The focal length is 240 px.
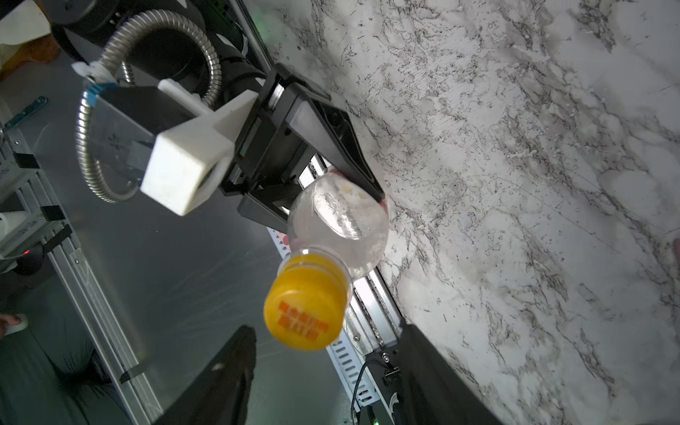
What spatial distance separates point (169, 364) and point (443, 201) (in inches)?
21.98

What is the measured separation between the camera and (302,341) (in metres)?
0.088

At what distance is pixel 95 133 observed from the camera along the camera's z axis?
9.3 cm

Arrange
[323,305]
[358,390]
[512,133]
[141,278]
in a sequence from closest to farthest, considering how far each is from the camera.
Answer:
[323,305] → [512,133] → [358,390] → [141,278]

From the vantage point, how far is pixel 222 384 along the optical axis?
6.9 cm

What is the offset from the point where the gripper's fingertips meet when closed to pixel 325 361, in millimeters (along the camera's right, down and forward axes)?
(-10, 188, 297)

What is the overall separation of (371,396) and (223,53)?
1.539ft

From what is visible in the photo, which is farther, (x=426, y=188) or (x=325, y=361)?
(x=325, y=361)

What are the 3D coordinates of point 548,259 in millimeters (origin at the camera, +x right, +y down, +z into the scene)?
(296, 68, 324)

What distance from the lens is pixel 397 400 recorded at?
374 mm

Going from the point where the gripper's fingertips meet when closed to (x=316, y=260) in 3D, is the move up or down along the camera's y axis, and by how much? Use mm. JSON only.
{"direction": "up", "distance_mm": 30}

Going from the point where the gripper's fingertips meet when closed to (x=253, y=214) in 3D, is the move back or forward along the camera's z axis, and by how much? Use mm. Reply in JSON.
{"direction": "forward", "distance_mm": 84}

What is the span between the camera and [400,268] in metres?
0.359

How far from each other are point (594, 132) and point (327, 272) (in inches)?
16.24

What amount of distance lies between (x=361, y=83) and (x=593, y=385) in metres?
0.509

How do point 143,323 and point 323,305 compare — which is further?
point 143,323

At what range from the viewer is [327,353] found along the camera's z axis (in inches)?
15.39

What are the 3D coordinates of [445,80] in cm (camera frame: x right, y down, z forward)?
(15.7, -16.2, 32.7)

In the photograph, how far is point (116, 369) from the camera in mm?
474

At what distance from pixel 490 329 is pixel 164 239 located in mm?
551

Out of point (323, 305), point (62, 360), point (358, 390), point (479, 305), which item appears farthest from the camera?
point (62, 360)

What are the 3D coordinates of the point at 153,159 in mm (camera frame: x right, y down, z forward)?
(-70, -17, 94)

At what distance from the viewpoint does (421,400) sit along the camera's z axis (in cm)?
7.9

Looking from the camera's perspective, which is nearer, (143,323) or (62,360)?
(143,323)

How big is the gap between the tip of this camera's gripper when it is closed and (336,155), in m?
0.096

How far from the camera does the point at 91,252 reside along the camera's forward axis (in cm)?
46.2

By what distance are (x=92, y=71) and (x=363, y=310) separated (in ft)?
1.242
